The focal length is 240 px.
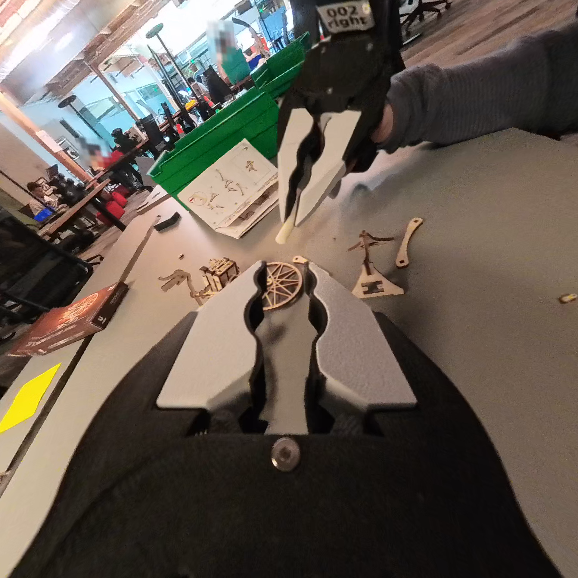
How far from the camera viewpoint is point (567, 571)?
3.24 inches

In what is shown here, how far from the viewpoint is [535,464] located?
0.327ft

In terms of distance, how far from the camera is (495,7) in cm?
252.5

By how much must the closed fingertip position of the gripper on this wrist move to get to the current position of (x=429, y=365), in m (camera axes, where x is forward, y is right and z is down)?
(-0.078, 0.043, 0.038)

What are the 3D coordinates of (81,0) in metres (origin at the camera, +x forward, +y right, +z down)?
(4.067, -3.476, -4.839)

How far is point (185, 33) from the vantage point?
4757mm

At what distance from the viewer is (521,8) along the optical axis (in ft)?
7.200

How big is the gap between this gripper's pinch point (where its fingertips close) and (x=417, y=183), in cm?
18.5

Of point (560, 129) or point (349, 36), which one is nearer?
point (349, 36)

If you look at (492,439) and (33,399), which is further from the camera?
(33,399)

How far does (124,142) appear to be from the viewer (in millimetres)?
3771

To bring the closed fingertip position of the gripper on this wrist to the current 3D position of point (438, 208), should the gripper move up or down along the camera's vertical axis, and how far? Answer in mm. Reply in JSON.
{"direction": "up", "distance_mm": 56}

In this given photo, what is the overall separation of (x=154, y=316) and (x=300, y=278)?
0.217 m

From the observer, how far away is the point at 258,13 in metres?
3.875

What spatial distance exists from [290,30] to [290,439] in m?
6.476

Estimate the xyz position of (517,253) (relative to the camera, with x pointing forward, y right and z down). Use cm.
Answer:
(15.7, 14.8, -2.3)

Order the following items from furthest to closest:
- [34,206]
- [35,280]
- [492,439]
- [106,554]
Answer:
1. [34,206]
2. [35,280]
3. [492,439]
4. [106,554]

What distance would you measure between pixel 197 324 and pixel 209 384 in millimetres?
28

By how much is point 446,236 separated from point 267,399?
0.185 m

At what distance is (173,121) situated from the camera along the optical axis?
14.004 ft

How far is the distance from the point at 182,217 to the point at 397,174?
0.454 meters

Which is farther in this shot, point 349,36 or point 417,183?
point 417,183

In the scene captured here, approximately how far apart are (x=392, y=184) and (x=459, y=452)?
271mm

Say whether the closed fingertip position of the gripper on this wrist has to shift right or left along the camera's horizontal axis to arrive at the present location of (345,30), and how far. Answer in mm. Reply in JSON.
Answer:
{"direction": "right", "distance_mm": 46}

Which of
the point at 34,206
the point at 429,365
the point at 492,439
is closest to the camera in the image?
the point at 429,365

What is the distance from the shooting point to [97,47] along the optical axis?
15.905 feet

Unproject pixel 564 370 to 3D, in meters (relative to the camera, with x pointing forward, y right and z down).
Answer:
(0.113, 0.129, 0.038)
